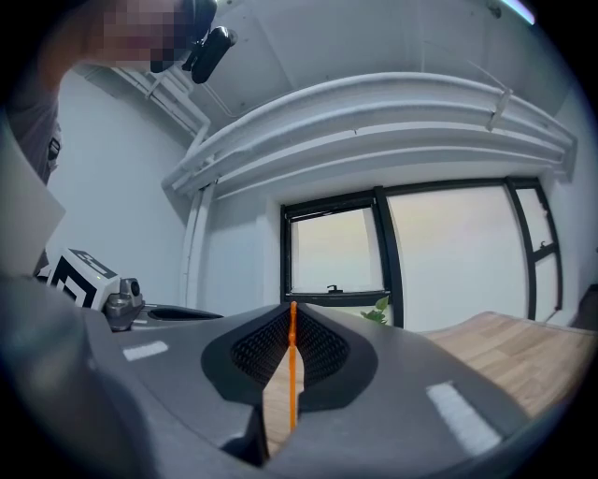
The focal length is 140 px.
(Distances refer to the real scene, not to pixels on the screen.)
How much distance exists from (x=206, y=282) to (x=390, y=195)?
1.82 metres

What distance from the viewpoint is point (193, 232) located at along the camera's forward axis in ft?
3.65

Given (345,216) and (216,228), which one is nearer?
(345,216)

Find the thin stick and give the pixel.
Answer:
[292,374]

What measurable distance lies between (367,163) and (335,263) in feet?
2.61

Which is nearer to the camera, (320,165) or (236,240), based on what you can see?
(320,165)

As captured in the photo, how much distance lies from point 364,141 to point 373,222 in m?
0.62

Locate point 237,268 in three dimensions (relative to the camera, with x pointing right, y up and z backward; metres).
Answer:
(-0.498, -0.240, -1.071)

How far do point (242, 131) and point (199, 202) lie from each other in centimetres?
84.5

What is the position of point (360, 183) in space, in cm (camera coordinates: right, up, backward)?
(47.3, 42.5, -101.6)

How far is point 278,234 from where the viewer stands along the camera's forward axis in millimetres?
1257

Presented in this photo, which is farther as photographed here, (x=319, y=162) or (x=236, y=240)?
(x=236, y=240)

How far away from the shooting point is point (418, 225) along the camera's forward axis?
2.985ft

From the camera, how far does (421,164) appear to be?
72.7 centimetres

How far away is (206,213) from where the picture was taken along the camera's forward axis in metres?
1.16

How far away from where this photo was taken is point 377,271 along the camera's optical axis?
0.99 m

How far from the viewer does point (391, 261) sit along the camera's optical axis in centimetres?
89.4

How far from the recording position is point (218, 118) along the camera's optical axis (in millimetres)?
1456
